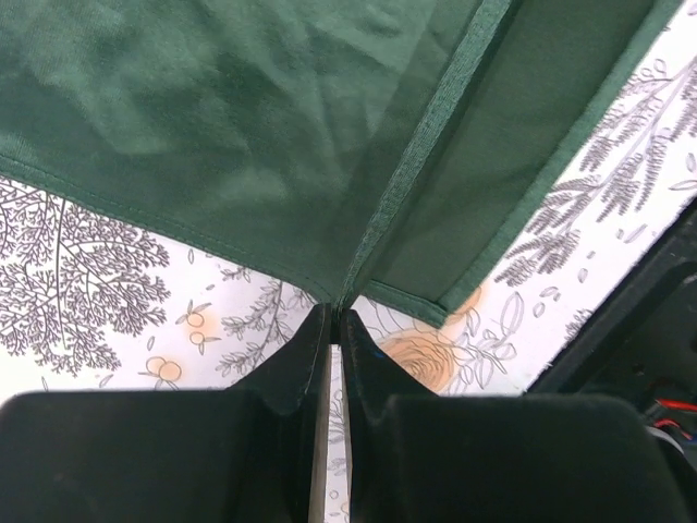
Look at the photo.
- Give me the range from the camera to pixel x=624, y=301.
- 17.6 centimeters.
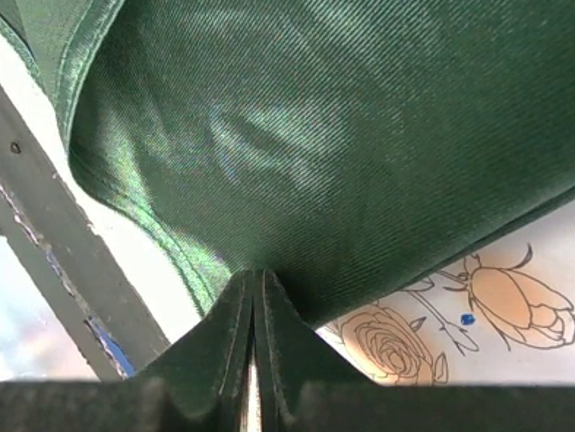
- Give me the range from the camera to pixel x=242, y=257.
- 14.6 centimeters.
